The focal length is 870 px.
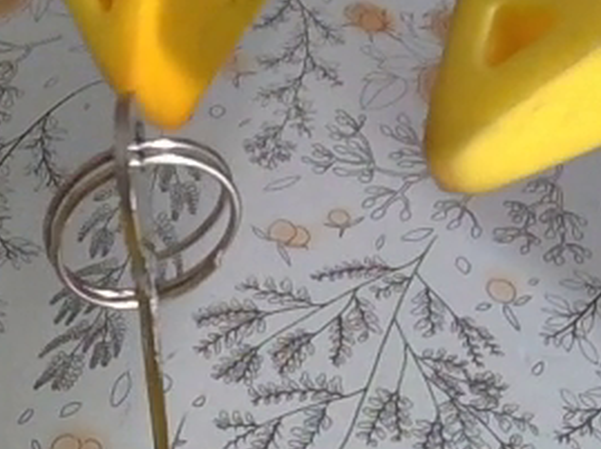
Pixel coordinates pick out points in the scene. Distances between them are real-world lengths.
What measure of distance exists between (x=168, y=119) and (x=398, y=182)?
20.7cm

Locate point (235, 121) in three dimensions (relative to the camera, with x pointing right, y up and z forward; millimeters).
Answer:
(-24, 38, 318)

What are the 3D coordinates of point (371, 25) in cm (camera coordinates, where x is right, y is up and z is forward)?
(2.9, 8.3, 36.9)

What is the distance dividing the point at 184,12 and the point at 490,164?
4.2 cm

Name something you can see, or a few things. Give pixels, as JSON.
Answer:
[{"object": "double key ring", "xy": [141, 222]}]

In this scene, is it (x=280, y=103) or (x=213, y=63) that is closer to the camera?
(x=213, y=63)

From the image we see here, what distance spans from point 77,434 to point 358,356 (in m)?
0.08

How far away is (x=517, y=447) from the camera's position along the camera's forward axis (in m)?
0.25

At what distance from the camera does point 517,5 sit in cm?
8.0

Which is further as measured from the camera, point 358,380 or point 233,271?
point 233,271

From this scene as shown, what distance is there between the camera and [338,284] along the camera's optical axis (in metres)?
0.27

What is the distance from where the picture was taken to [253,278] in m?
0.27

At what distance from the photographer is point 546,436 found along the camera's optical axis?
9.83 inches

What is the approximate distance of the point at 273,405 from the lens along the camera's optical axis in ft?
0.80

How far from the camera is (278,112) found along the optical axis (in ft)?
1.06

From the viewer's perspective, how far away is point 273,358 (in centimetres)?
25.2

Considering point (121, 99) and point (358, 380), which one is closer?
point (121, 99)

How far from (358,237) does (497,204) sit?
5.2 centimetres
